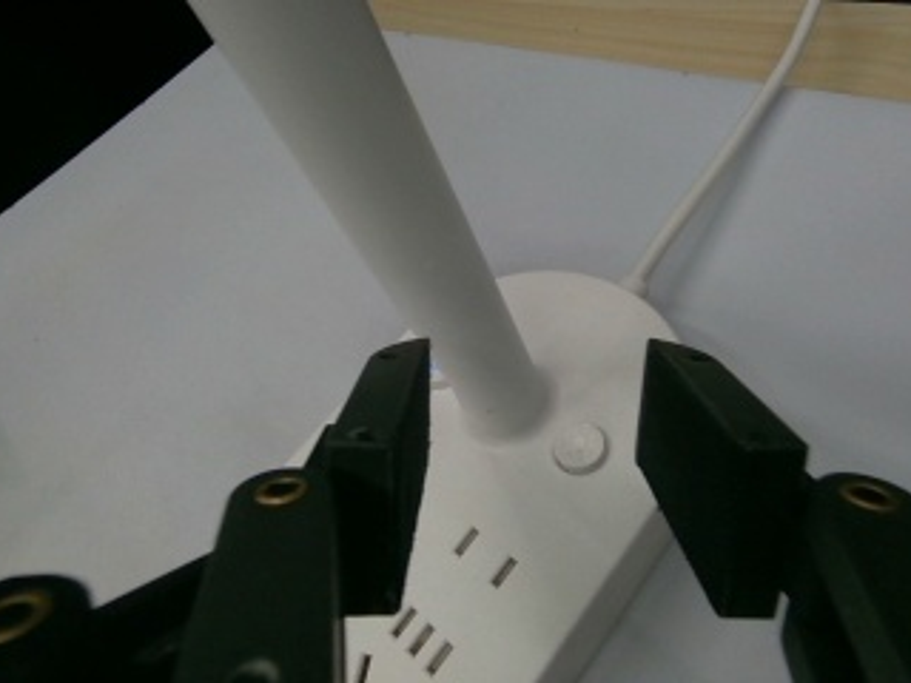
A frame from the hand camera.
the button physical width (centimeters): 1.3
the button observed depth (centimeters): 16.0
